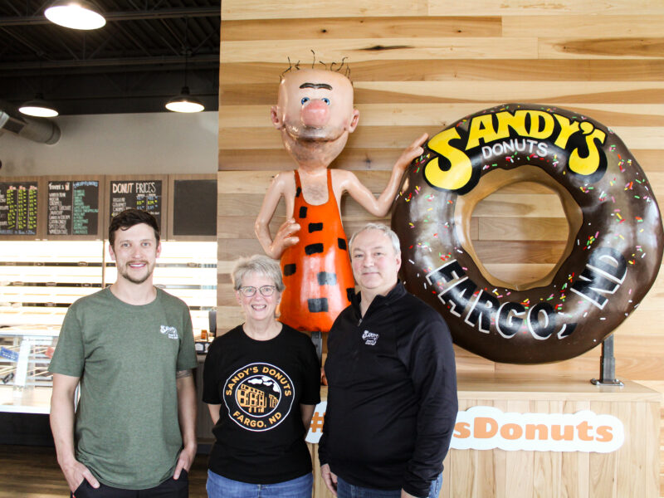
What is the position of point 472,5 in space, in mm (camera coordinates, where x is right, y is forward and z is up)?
(613, 2248, 1061)

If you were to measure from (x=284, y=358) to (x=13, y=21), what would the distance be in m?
4.46

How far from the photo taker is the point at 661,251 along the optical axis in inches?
70.7

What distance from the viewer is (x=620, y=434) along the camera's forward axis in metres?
1.78

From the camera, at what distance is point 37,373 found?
3439 millimetres

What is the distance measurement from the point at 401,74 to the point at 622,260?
1.16m

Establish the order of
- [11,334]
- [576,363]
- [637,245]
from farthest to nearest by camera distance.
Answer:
[11,334]
[576,363]
[637,245]

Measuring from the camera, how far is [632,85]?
7.25 ft

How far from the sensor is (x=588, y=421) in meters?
1.78

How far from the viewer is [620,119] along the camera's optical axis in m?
2.20

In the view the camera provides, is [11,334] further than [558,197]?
Yes

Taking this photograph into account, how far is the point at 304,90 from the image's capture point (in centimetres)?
189

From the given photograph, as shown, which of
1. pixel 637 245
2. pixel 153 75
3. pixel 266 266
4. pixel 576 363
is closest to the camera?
pixel 266 266

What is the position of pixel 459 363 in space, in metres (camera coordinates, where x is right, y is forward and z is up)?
(0.53, 2.14, -0.47)

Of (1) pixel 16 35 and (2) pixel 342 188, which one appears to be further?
(1) pixel 16 35

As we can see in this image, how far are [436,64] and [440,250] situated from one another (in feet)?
3.00

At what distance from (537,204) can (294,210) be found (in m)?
1.03

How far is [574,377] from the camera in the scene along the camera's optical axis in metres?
2.11

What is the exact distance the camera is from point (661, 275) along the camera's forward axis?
214 centimetres

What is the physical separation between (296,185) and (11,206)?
473 centimetres

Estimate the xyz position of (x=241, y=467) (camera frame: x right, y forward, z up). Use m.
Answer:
(-0.23, 1.30, -0.55)

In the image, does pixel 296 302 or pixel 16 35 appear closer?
pixel 296 302

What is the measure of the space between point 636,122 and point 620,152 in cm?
50
